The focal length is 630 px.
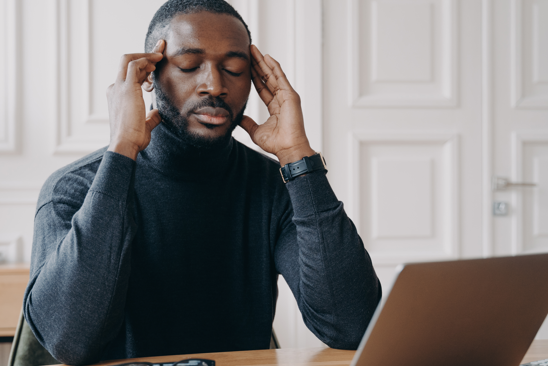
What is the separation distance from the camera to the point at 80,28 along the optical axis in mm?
2408

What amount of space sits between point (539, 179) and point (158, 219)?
6.65 feet

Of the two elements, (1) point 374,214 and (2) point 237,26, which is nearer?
(2) point 237,26

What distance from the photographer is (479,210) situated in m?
2.69

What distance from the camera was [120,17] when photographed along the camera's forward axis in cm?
243

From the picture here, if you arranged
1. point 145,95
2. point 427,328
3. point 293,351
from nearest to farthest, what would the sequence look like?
point 427,328 < point 293,351 < point 145,95

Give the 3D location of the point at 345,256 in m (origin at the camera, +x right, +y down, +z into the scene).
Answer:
(0.12, 0.13, 1.09)

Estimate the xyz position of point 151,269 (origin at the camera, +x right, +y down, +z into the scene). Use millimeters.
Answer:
(-238, 168, 1218)

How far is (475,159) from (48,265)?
2.11 m

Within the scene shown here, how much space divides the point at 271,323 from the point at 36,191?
142 centimetres

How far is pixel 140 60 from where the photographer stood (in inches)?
46.0

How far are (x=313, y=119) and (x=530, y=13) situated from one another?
1057mm

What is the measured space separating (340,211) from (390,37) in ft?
5.57

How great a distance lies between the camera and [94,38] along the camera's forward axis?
241 cm

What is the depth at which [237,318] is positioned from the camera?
1.27m

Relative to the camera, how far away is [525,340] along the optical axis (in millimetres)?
729

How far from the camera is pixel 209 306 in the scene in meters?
1.25

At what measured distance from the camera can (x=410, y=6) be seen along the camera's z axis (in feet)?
8.71

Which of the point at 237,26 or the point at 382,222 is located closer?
the point at 237,26

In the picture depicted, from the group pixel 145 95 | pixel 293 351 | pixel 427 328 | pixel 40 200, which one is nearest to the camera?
pixel 427 328

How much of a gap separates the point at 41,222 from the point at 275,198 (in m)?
0.48

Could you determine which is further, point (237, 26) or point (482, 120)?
point (482, 120)

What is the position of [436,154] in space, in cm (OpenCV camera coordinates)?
(68, -12, 269)
